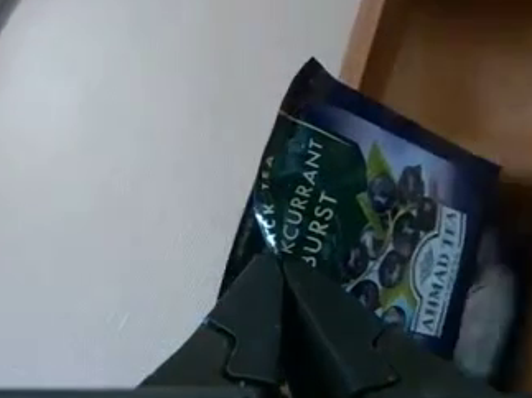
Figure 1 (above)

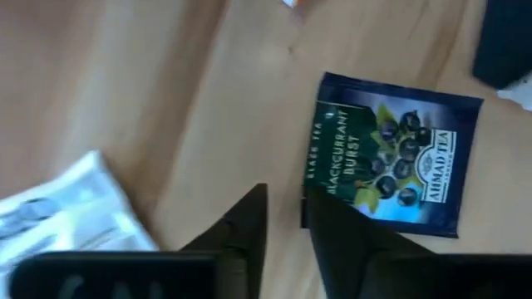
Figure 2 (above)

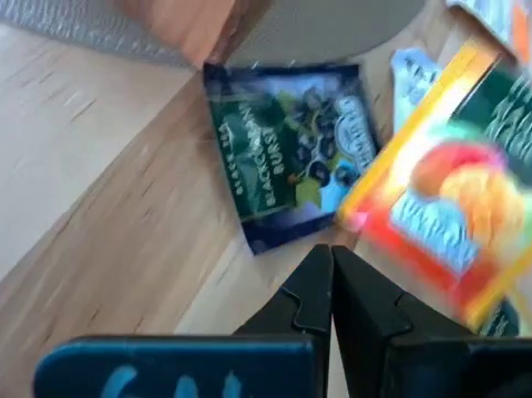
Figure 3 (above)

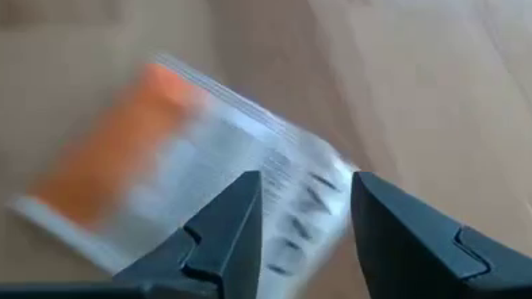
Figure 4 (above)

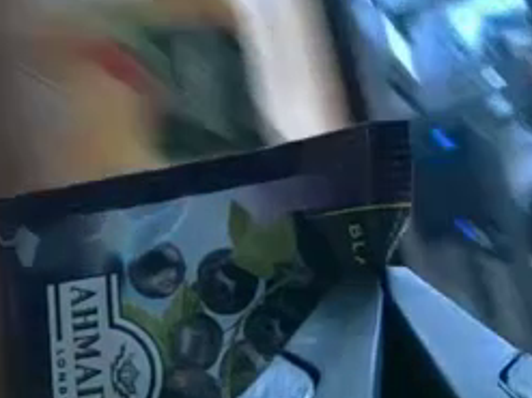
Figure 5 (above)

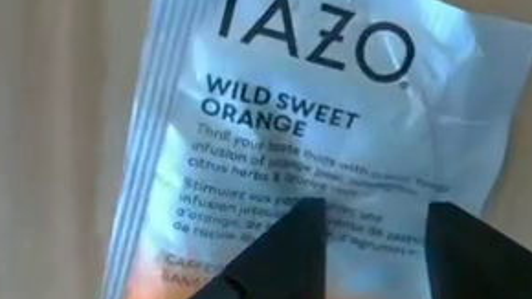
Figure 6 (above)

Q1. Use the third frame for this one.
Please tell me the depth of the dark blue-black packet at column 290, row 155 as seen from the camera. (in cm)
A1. 13.7 centimeters

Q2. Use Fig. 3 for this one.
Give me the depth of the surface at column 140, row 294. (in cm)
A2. 10.8 centimeters

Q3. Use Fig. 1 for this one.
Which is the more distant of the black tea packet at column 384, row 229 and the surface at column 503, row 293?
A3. the surface at column 503, row 293

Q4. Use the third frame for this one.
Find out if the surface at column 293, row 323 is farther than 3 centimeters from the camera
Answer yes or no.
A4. yes

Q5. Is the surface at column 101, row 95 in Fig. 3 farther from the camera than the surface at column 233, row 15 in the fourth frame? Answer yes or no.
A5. no

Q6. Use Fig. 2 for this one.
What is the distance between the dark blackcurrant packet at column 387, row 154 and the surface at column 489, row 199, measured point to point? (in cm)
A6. 5.9 centimeters

